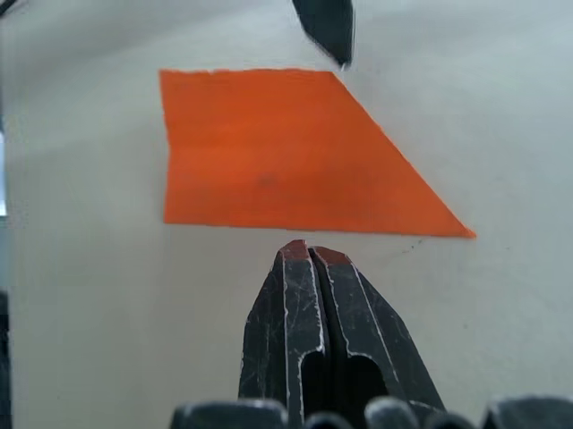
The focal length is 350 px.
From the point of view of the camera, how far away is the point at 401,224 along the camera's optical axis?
159 mm

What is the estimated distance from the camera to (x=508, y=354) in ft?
0.422

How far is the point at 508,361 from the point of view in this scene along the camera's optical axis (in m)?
0.127

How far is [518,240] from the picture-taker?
0.153 m

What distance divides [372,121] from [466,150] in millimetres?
50

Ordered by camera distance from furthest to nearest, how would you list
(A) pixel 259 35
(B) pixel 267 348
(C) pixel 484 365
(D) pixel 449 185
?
(A) pixel 259 35
(D) pixel 449 185
(C) pixel 484 365
(B) pixel 267 348

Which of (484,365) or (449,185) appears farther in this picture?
(449,185)

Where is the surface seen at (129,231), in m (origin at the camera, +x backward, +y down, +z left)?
(-0.164, 0.009, 0.074)

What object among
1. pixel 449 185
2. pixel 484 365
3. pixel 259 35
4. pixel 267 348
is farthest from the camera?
pixel 259 35

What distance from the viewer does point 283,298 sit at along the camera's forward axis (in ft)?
0.219

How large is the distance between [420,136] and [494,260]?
0.074m

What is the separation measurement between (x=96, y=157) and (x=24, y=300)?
0.262 ft

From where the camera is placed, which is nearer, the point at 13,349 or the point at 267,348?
the point at 267,348

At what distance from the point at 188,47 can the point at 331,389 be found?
23.9 centimetres

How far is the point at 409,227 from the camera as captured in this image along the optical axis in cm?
15.8

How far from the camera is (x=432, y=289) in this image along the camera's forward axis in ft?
0.469

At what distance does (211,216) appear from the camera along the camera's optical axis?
15.8 cm

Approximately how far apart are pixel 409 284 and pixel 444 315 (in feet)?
0.057

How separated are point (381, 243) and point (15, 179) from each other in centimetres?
18.8

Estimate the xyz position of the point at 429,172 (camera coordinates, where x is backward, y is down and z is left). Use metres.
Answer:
(-0.174, -0.020, -0.070)

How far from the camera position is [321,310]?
6.5cm

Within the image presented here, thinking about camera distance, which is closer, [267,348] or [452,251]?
[267,348]

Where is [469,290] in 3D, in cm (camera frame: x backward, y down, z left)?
(-14.2, 3.2, -7.4)
